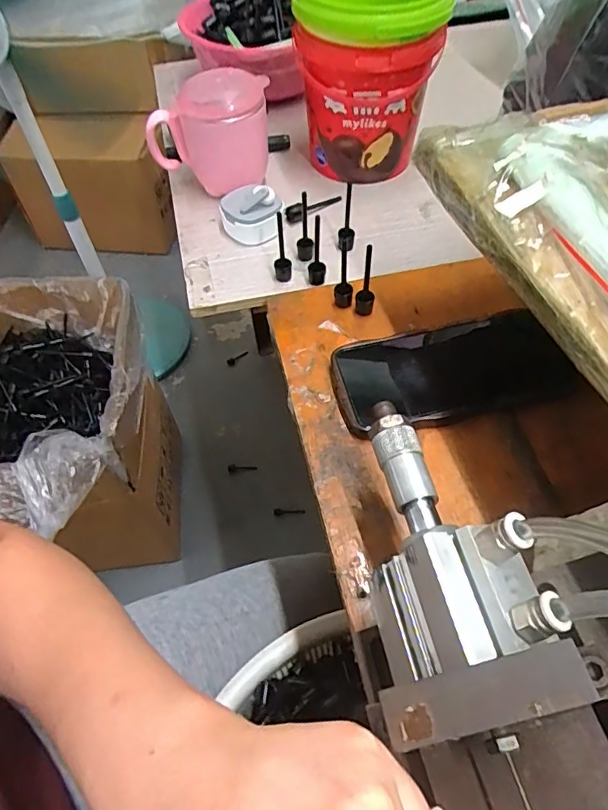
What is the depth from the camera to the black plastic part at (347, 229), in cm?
45.1
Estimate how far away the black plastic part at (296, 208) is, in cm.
50.3
